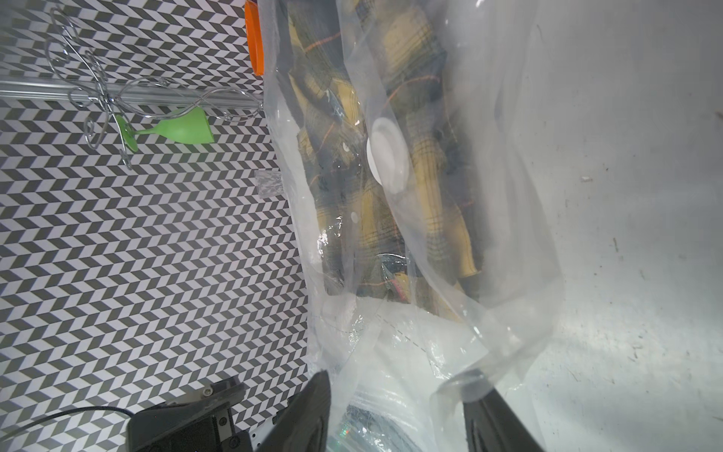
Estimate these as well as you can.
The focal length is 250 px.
Seen from the camera, the spot at pixel x=197, y=90 lies further off than the spot at pixel x=597, y=31 by about 55.4 centimeters.
The spot at pixel x=523, y=165 is at a depth of 13.9 centimeters.
Between the spot at pixel x=401, y=110 and the spot at pixel x=523, y=165, the distance is 8.5 centimeters.
Of the spot at pixel x=401, y=110 and the spot at pixel x=177, y=105, the more distant from the viewpoint is the spot at pixel x=177, y=105.
Of the spot at pixel x=650, y=396 and the spot at pixel x=530, y=382, the one farther from the camera is the spot at pixel x=530, y=382.
